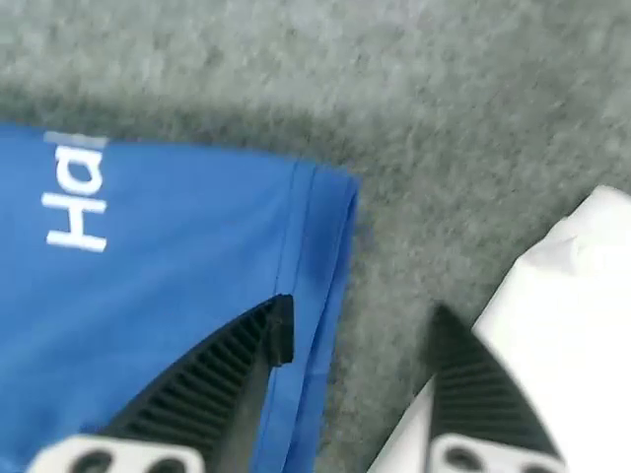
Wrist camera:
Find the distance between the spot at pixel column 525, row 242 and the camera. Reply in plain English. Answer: Estimated at 0.191 m.
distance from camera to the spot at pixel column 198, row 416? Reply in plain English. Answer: That's 0.086 m.
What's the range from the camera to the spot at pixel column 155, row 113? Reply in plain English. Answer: About 0.165 m.
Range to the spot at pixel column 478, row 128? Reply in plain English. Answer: Around 0.178 m.
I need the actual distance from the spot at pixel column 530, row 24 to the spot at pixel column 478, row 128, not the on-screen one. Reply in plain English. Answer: 0.043 m
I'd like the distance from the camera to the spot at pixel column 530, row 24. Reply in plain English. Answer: I'd estimate 0.171 m.
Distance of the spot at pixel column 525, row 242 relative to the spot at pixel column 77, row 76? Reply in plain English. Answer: About 0.188 m.
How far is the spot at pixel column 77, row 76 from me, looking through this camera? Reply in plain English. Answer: That's 0.160 m.
